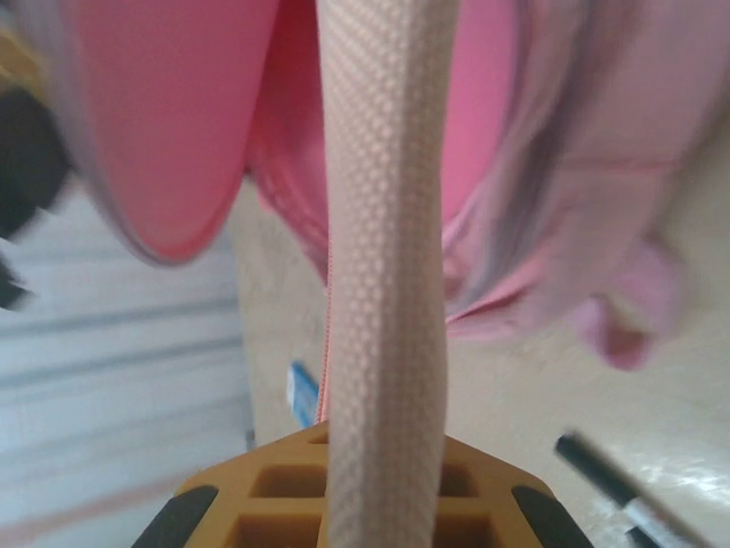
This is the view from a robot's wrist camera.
depth to the surface at (46, 369)	687 mm
range the surface at (46, 369) to the surface at (114, 403)	114 mm
measured depth of the surface at (177, 462)	780 mm
depth reading for the surface at (275, 292)	631 mm
